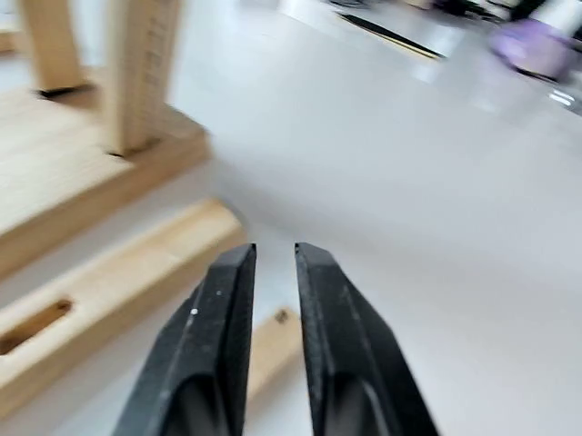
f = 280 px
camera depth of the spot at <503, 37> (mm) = 537
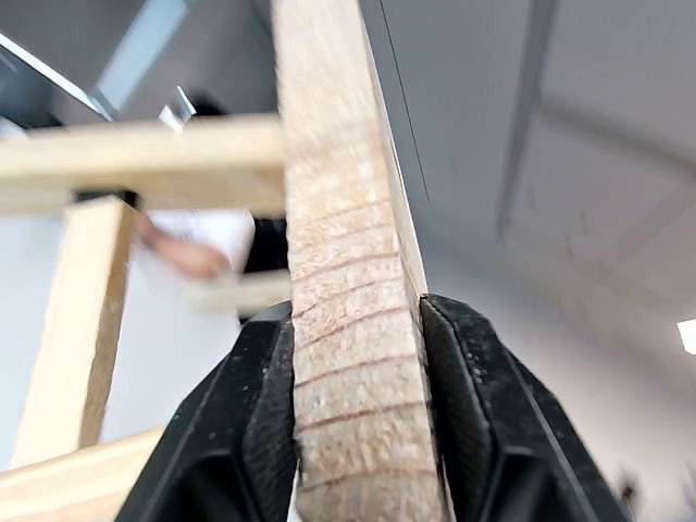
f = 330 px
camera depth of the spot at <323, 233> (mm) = 82
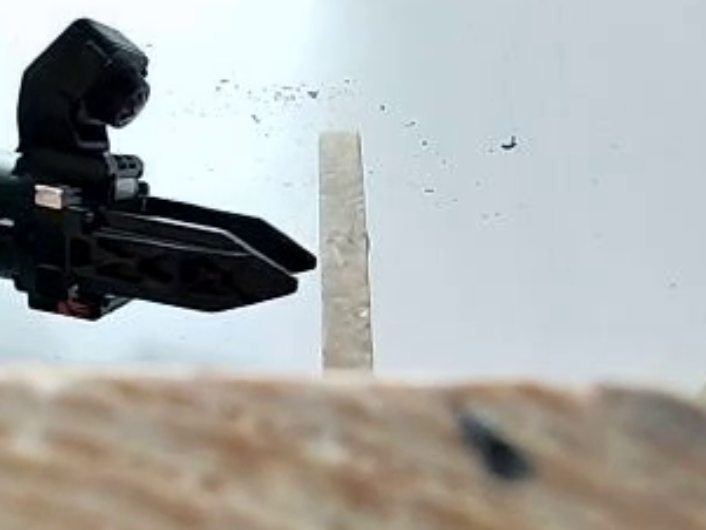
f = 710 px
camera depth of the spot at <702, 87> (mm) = 486
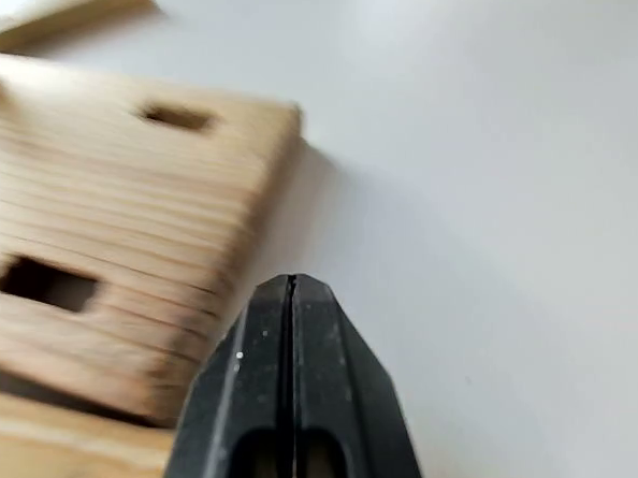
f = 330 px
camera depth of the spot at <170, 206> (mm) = 109
